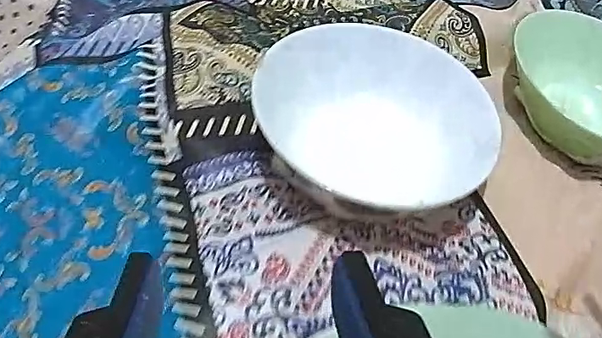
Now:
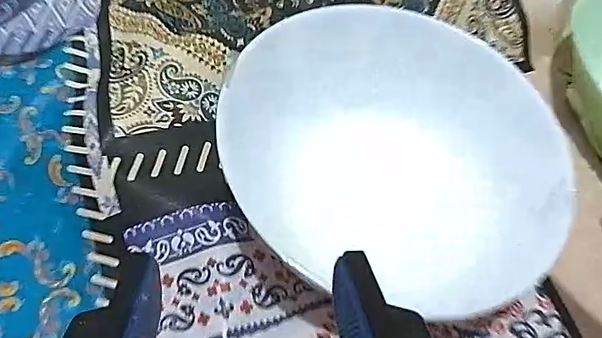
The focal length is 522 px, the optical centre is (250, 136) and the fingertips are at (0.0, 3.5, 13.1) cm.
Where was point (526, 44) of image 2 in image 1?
[484, 55]
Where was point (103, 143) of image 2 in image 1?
[170, 112]
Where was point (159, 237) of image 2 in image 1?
[208, 173]
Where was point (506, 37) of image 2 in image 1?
[466, 50]
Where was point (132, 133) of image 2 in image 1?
[190, 106]
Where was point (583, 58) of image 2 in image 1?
[525, 63]
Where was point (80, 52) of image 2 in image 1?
[149, 55]
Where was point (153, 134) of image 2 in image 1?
[204, 108]
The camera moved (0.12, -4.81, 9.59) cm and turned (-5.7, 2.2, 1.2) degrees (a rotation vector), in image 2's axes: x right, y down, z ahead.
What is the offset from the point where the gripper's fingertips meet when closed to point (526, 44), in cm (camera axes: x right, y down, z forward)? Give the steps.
Match in image 1: (484, 55)
Lens distortion: too large to triangulate
Estimated depth ≈ 27.5 cm
Right of the camera ≈ 16.4 cm
Down from the camera ≈ -5.4 cm
From the fingertips = (right, down, depth) − fingertips = (16.4, -5.4, 27.5) − (0.0, 3.5, 13.1) = (16.4, -8.9, 14.4) cm
Between the fingers? no
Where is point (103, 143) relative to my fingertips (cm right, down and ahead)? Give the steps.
Match in image 1: (170, 112)
Lens distortion: small
With the camera's turn undone = (170, 112) rotated by (5.7, -2.2, -1.2) degrees = (147, 61)
Shift in y = 61 − 143 = -82 px
Pixels from centre = 61 − 136 = -75 px
Depth = (focal length × move down − pixels from centre × move ahead) ÷ shift = (522 × (-4.81) − (-75) × 9.59) ÷ (-82) = (-2510.82 − (-719.25)) ÷ (-82) = -1791.57 ÷ (-82) = 21.8 cm
Right of the camera ≈ -6.3 cm
Down from the camera ≈ 0.3 cm
From the fingertips = (right, down, depth) − fingertips = (-6.3, 0.3, 21.8) − (0.0, 3.5, 13.1) = (-6.3, -3.2, 8.7) cm
Between the fingers? no
